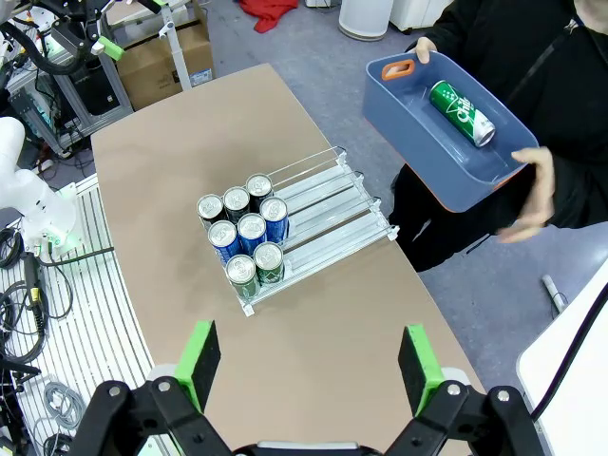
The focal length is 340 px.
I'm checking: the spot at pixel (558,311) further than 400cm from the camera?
No

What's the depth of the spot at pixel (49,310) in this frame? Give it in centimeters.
The camera sees the spot at pixel (49,310) at a depth of 78.0cm.

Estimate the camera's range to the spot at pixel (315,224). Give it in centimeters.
By my estimate, the spot at pixel (315,224) is 76.6cm from the camera.

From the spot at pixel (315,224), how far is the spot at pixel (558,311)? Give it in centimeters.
The actual distance between the spot at pixel (315,224) and the spot at pixel (558,311) is close to 184.0cm.

